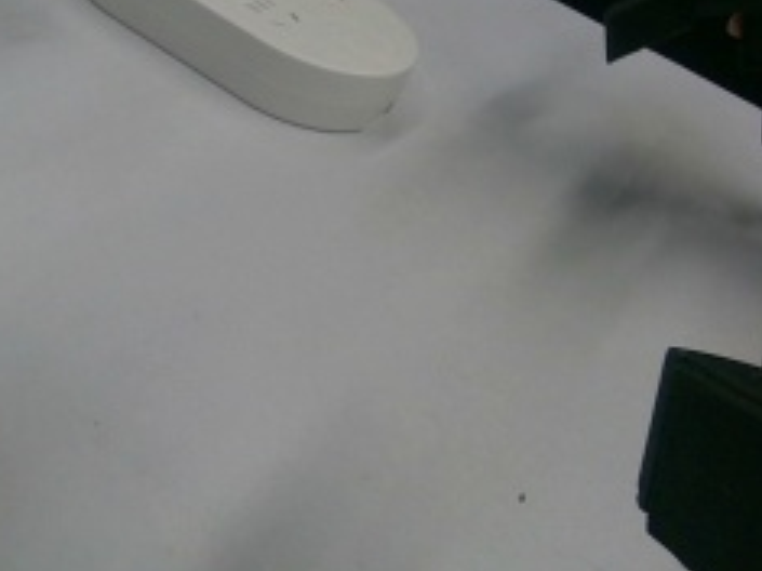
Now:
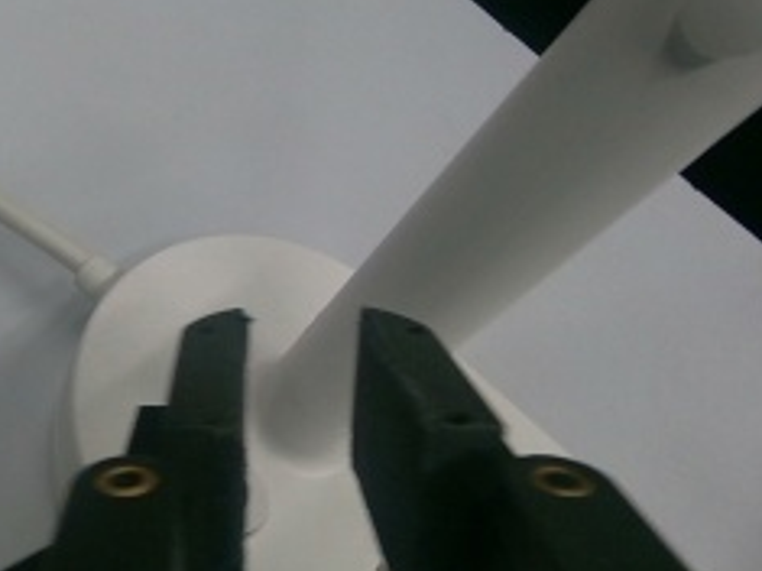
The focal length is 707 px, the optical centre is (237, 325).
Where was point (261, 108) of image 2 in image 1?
out of view
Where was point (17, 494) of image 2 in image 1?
out of view
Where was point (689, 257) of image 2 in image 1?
out of view
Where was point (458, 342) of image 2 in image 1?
out of view
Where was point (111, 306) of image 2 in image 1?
out of view
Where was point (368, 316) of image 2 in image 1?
out of view
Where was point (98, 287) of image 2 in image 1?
out of view
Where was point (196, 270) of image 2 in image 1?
out of view
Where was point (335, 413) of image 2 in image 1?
out of view
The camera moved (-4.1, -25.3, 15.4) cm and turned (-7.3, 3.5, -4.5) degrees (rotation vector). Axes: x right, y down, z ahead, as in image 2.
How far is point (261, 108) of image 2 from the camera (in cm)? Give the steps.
Same point in image 1: out of view, so can't triangulate
Depth ≈ 25.8 cm
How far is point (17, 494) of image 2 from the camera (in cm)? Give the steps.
Same point in image 1: out of view, so can't triangulate
Depth ≈ 15.7 cm
